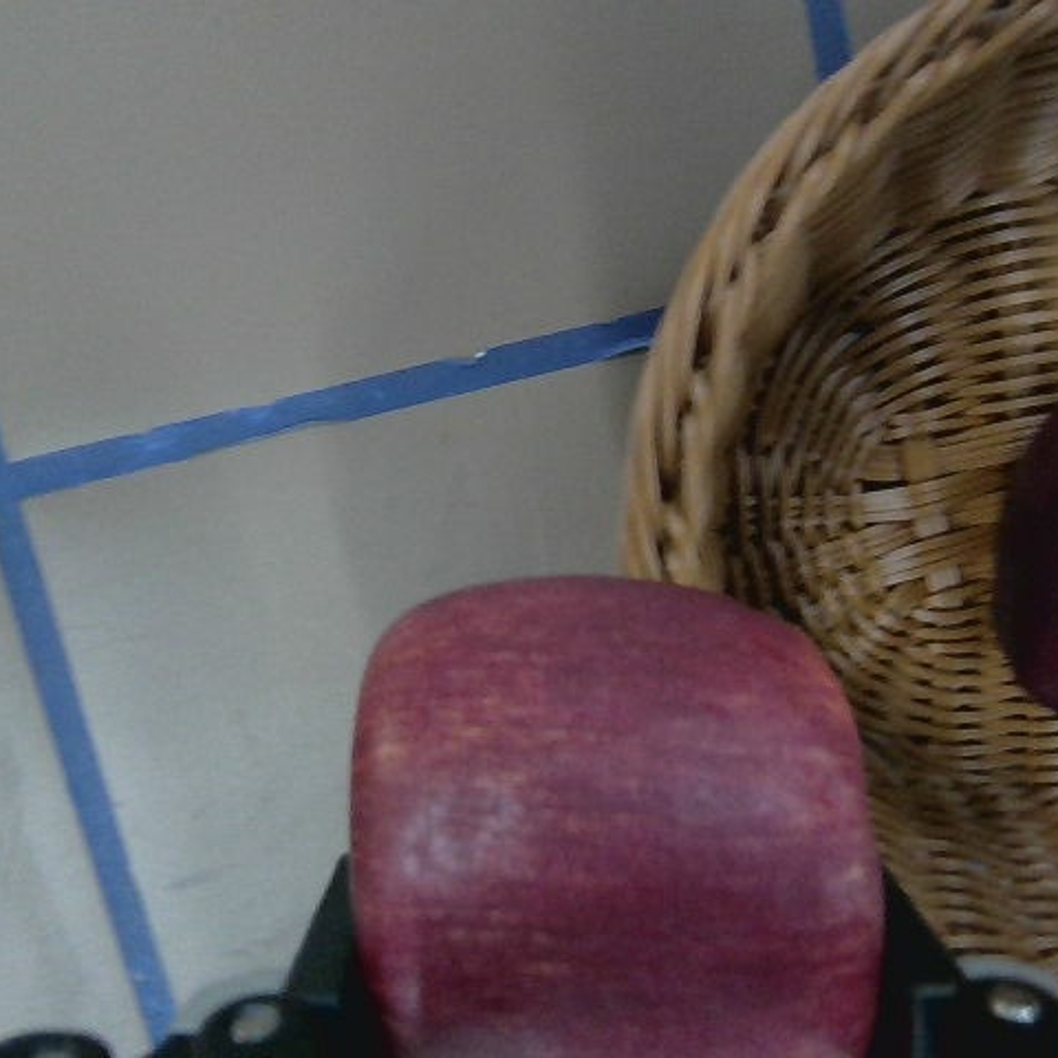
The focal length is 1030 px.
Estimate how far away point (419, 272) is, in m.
0.264
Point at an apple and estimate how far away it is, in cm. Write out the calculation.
Position in the image: (618, 860)
Opposite edges: (351, 817), (867, 817)
Size in pixels = 867 - 351 = 516 px
True size ≈ 6.5 cm
Distance from the camera = focal length × true size / size in pixels = 1030 × 6.5 / 516 = 13.0 cm
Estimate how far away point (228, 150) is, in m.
0.255
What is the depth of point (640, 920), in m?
0.119
